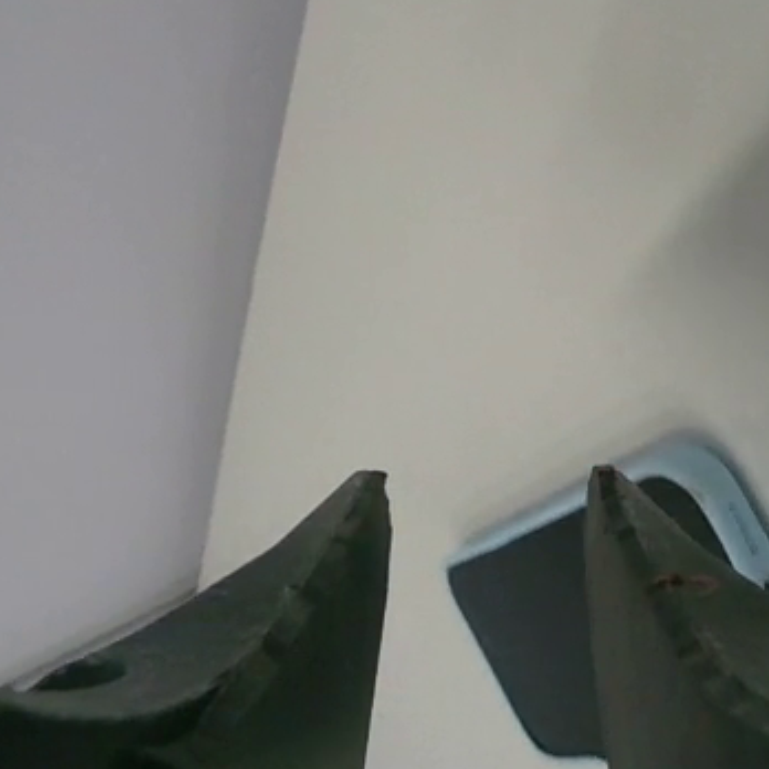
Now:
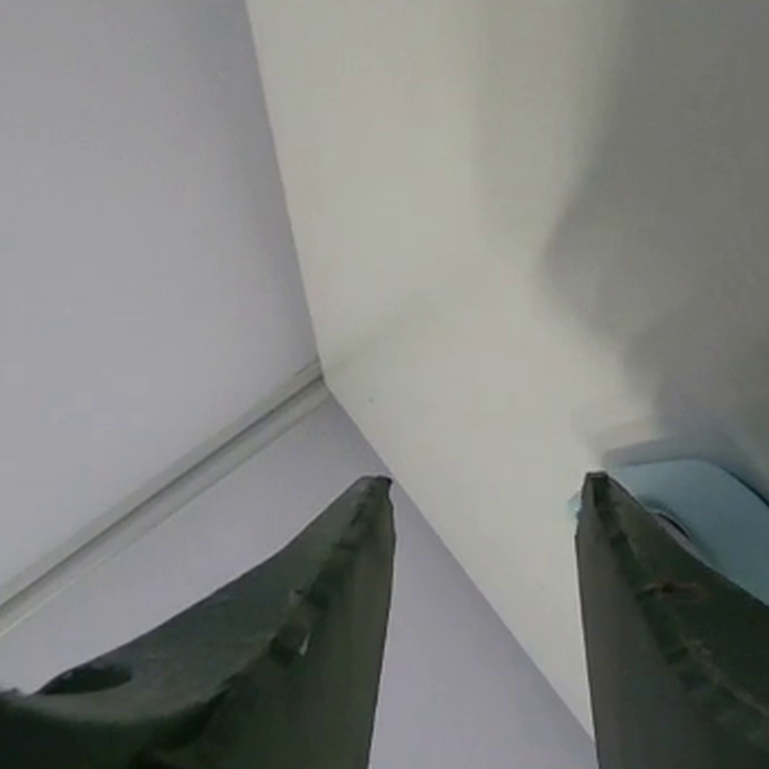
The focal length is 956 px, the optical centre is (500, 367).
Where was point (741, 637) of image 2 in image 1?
on the gripper
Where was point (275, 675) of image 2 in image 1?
on the gripper
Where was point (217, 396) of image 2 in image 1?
[100, 583]
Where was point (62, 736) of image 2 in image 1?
on the gripper
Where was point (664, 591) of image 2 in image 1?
on the gripper
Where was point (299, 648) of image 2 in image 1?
on the gripper
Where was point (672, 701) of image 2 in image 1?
on the gripper
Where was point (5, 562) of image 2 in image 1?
out of view
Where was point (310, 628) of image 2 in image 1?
on the gripper
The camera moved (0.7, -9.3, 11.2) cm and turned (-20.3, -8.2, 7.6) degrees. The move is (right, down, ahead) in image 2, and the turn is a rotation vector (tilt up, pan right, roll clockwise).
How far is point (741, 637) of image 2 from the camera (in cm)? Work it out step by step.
In image 1: it moves with the camera, so can't triangulate
Depth by eye ≈ 8.1 cm
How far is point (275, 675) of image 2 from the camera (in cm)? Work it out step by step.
In image 1: it moves with the camera, so can't triangulate
Depth by eye ≈ 7.0 cm
